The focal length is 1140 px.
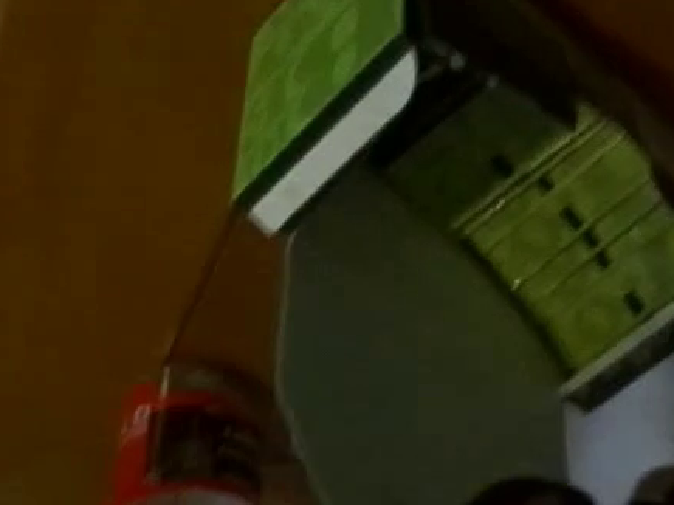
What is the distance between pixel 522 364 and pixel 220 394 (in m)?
0.143

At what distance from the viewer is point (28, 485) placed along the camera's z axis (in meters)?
0.519

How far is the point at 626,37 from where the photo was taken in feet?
1.169

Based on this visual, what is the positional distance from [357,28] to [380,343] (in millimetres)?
80

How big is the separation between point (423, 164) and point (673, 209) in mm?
79

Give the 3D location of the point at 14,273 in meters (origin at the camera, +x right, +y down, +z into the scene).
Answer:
(-0.106, 0.008, 0.423)

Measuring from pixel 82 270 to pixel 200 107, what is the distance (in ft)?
0.267

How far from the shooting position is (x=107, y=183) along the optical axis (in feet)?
1.299

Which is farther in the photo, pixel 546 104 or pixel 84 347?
pixel 84 347

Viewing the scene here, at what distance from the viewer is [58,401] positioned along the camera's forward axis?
47.4 centimetres

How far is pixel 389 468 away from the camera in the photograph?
271 millimetres

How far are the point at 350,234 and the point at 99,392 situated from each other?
185mm

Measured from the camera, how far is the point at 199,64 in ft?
1.207

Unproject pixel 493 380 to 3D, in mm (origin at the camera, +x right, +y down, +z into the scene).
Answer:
(45, 37, 326)

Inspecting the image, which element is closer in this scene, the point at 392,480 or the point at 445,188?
the point at 392,480

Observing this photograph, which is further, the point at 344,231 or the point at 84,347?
the point at 84,347

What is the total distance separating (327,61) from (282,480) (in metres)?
0.255

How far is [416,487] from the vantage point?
0.893 ft

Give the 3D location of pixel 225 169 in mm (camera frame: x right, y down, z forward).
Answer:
(-35, -27, 392)

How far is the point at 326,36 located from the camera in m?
0.299

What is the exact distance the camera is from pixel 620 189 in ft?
1.101

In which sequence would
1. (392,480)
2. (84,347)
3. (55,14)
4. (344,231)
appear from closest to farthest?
(392,480) < (344,231) < (55,14) < (84,347)

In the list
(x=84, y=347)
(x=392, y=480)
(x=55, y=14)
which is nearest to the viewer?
(x=392, y=480)
